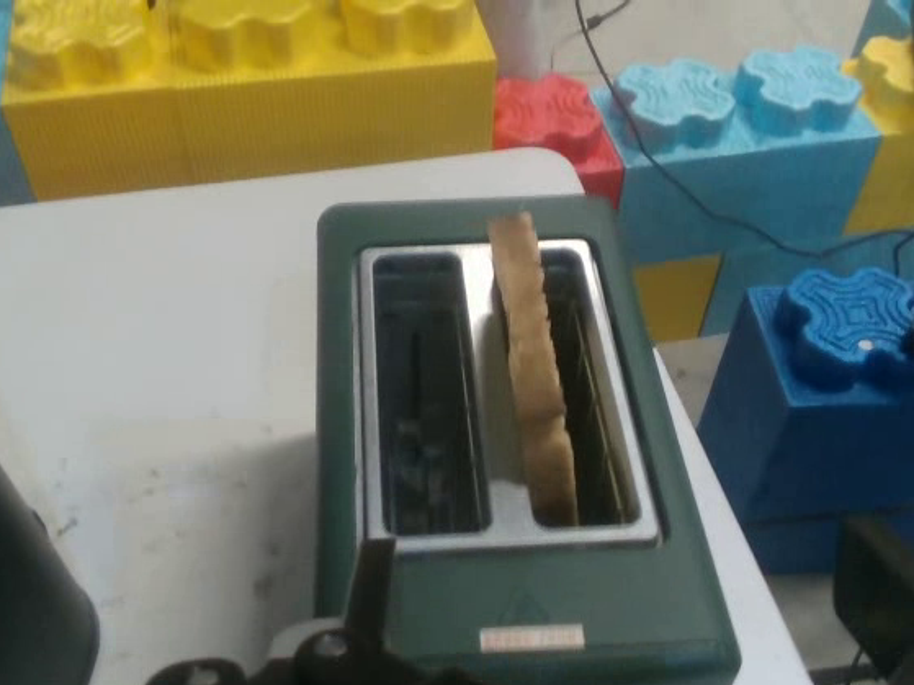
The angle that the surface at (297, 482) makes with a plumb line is 90°.
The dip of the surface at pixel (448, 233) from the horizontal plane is 2°.
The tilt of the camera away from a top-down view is 43°.
